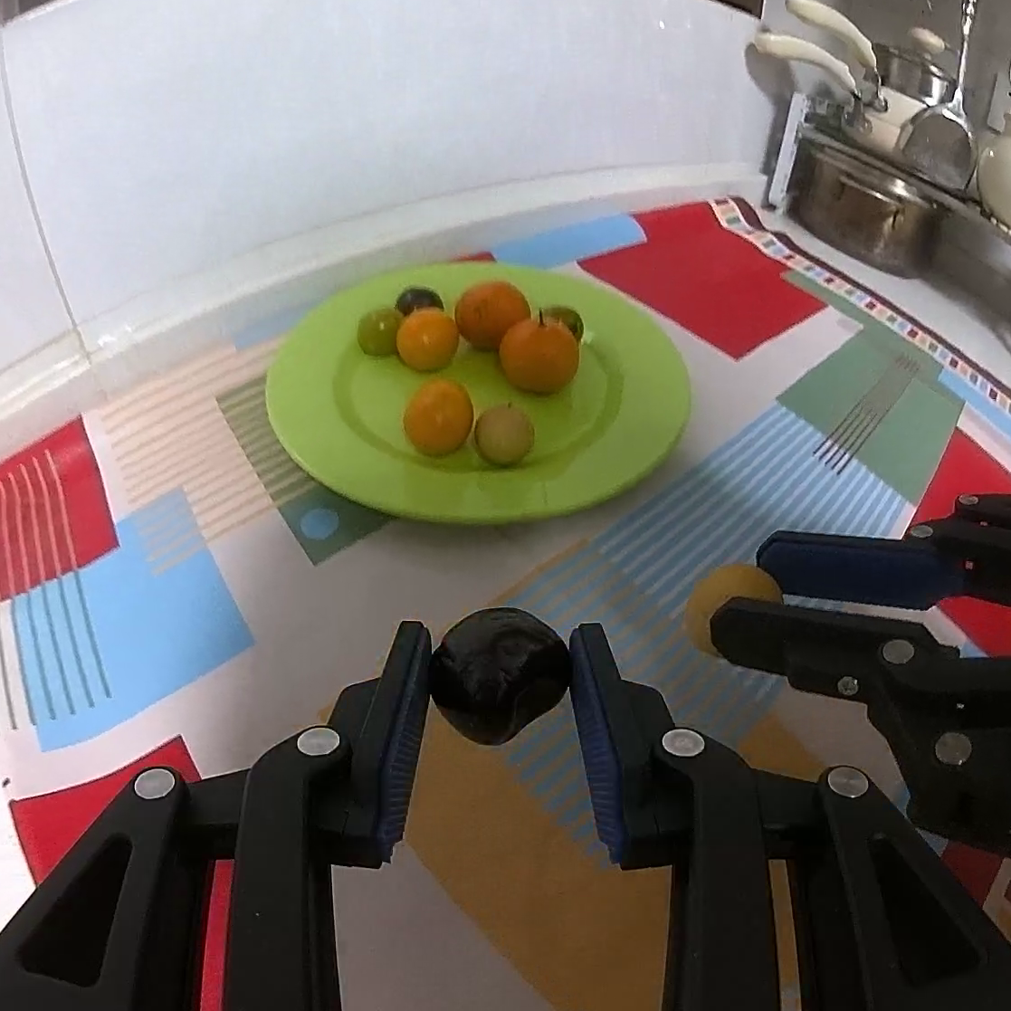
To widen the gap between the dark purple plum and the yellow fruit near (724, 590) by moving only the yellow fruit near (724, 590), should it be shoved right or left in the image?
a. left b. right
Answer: b
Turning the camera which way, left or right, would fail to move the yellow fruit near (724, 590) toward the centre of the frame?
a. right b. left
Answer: b
